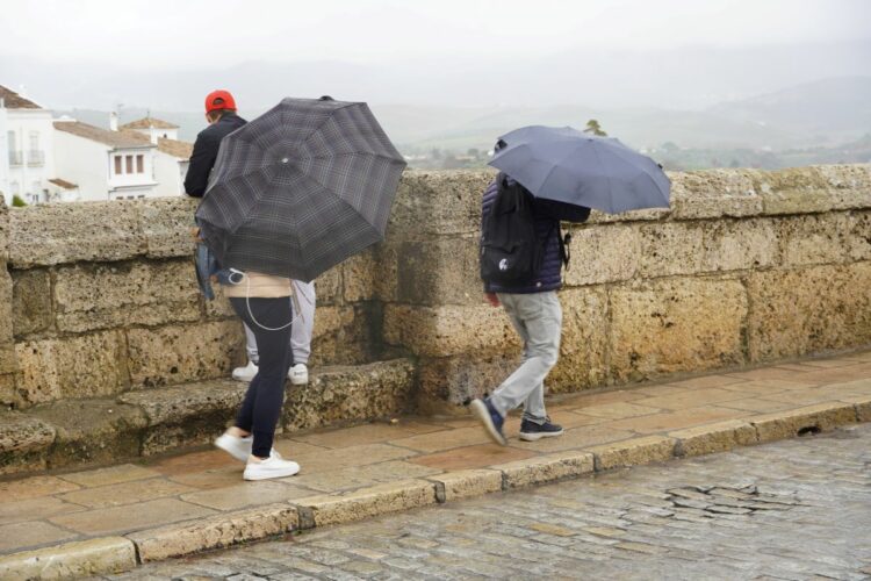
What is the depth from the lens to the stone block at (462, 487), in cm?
604.3
